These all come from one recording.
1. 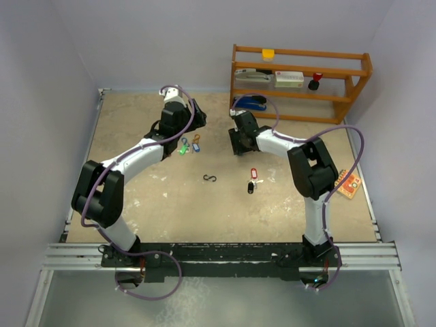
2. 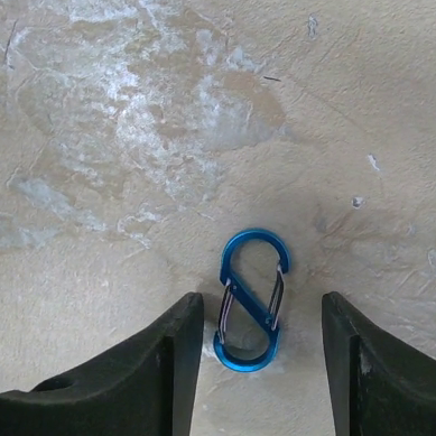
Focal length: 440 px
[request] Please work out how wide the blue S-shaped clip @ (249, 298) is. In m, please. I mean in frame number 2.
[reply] 0.020 m
